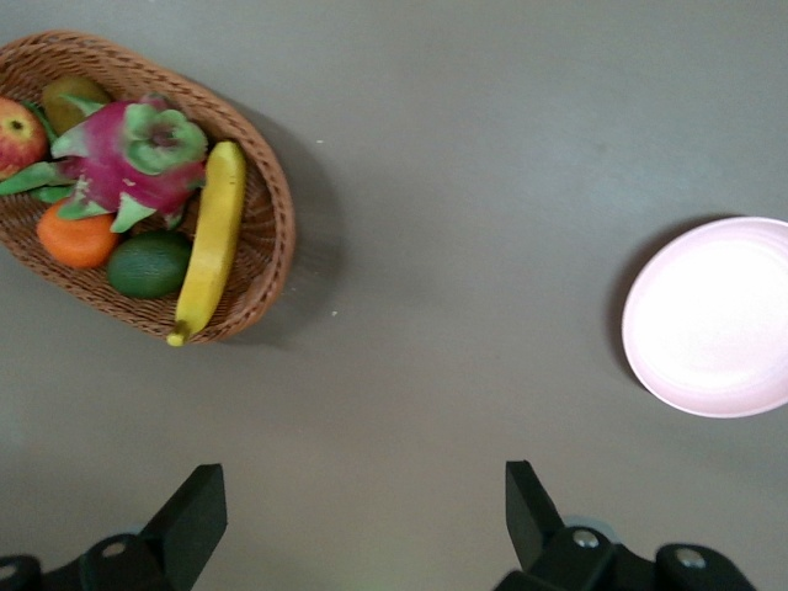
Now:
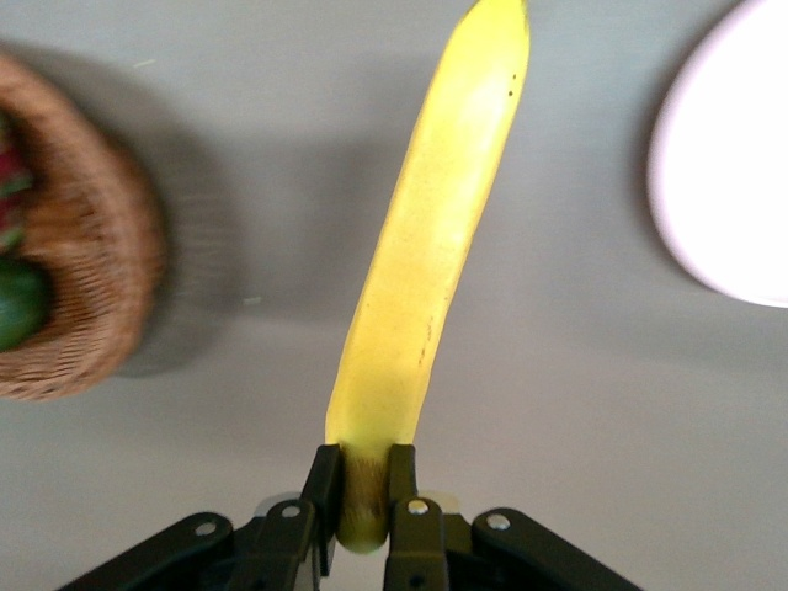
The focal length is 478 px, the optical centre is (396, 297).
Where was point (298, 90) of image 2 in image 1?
[416, 188]
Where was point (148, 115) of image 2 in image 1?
[309, 172]
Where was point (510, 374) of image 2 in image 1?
[498, 413]
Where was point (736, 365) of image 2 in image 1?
[650, 445]
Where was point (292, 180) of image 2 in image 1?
[392, 242]
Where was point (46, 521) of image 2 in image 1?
[98, 438]
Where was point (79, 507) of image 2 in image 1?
[131, 433]
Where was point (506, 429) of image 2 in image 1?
[484, 452]
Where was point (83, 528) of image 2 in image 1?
[127, 451]
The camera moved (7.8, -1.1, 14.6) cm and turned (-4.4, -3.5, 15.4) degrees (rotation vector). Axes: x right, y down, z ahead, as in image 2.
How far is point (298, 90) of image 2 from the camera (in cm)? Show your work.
Match in image 1: (416, 188)
Lens distortion: small
With the camera's turn undone = (416, 188) rotated by (4.4, 3.5, -15.4) degrees = (410, 143)
Shift in x = 410 - 298 = 112 px
Pixels from centre = 410 - 396 = 14 px
Depth = (focal length * move right - pixels from centre * move ahead) / shift = (478 * 7.8 - 14 * 14.6) / 112 = (3728.4 - 204.4) / 112 = 3524 / 112 = 31.5 cm
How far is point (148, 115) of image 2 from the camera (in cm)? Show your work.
Match in image 1: (309, 172)
Lens distortion: small
With the camera's turn undone = (309, 172) rotated by (4.4, 3.5, -15.4) degrees = (302, 158)
Shift in x = 302 - 148 = 154 px
Pixels from centre = 302 - 396 = -94 px
Depth = (focal length * move right - pixels from centre * move ahead) / shift = (478 * 7.8 - (-94) * 14.6) / 154 = (3728.4 - (-1372.4)) / 154 = 5100.8 / 154 = 33.1 cm
